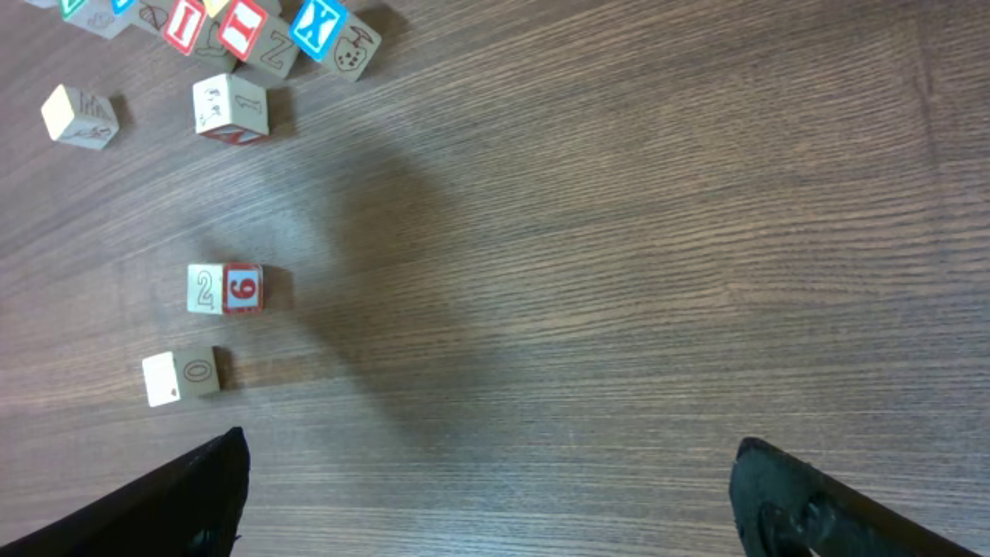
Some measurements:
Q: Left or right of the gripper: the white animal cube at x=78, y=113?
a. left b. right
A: a. left
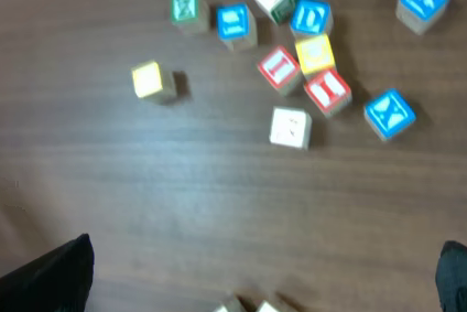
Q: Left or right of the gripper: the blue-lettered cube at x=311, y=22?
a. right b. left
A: a. right
